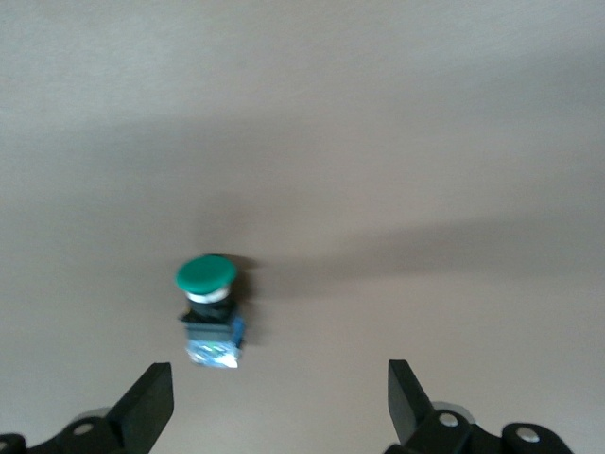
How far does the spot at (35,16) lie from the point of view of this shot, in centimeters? The depth is 20.6 cm.
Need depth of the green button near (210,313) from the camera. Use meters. The depth is 0.247 m.
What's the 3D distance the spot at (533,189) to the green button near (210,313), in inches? I'd say 8.7 in.
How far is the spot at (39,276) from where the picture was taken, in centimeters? That's 27.9 cm.
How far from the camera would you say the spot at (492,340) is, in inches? It's 10.6 in away.
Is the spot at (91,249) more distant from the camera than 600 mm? nope
